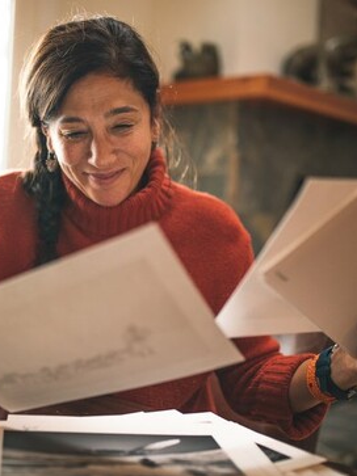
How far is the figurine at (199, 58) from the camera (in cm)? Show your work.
Endpoints: (173, 73), (220, 73)
Actual size ≈ 20.0 cm
Size in the image = 220 - 173 = 47 px
Focal length ≈ 700 px
Distance = focal length × actual size / size in the image = 700 × 20.0 / 47 = 297.9 cm
